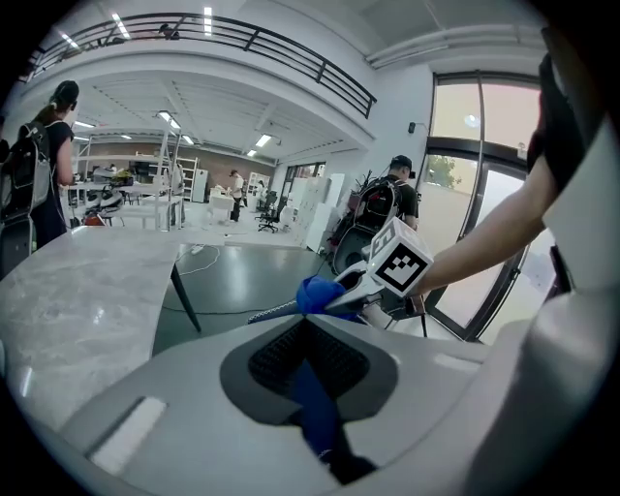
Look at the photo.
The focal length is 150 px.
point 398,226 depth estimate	0.19 metres.
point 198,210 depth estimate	4.26 metres.
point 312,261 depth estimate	2.65 metres.
